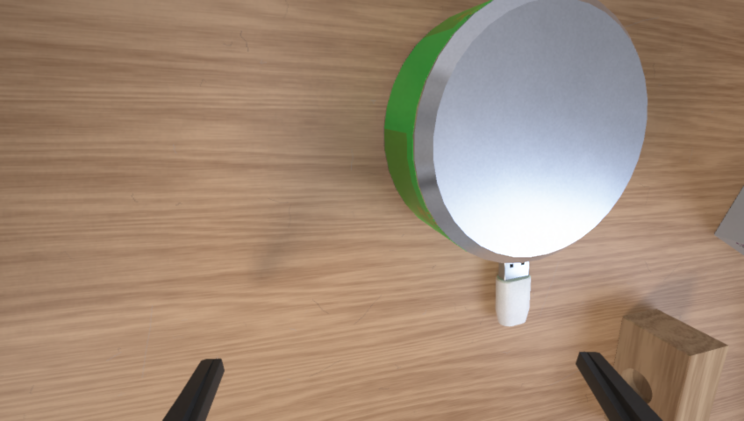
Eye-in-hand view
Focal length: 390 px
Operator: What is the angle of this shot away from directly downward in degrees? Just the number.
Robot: 23
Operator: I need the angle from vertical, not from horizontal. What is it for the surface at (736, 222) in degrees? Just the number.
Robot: 0
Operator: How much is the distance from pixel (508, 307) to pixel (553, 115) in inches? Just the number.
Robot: 3
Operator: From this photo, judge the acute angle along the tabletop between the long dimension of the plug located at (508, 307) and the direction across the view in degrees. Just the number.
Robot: 86
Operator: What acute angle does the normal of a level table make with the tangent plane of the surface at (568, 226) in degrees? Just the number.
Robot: 90
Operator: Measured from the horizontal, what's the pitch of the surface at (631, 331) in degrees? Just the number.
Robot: 90
